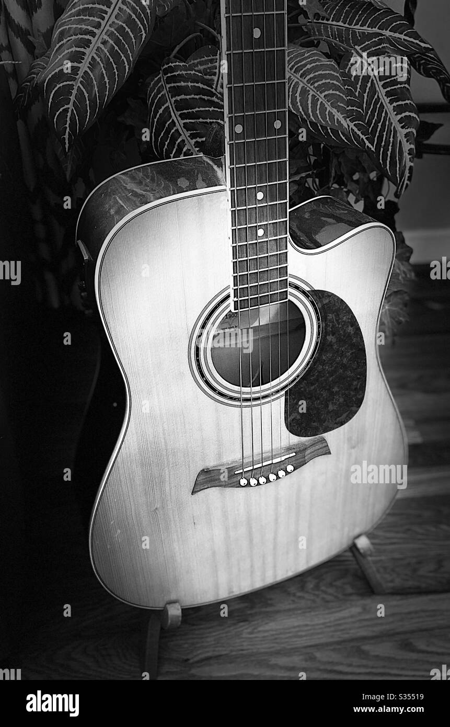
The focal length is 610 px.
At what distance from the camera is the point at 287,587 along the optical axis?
0.99 m

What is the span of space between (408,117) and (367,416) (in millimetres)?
428

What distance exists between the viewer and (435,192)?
0.85 meters

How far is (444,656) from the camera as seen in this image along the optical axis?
37.3 inches

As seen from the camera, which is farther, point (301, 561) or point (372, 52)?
point (301, 561)

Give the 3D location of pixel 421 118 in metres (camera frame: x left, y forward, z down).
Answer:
(-0.27, 0.82, -0.33)

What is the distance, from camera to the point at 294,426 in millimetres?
896

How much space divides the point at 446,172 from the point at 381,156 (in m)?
0.10

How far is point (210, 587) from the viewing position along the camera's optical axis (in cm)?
94

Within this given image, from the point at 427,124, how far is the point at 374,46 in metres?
0.13

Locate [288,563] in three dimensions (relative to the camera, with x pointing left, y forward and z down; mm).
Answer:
(-102, 969, 320)

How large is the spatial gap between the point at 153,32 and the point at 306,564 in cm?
80

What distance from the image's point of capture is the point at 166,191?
0.75m

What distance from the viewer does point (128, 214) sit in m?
0.73

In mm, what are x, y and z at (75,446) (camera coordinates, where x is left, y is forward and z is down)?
(215, 870, 120)

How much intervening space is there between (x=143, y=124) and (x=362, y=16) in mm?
315

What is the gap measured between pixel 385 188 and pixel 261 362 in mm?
310

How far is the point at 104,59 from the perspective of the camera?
718mm

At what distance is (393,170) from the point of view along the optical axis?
828mm

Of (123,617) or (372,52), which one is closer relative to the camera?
(372,52)

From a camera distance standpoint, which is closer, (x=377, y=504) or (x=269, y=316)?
(x=269, y=316)
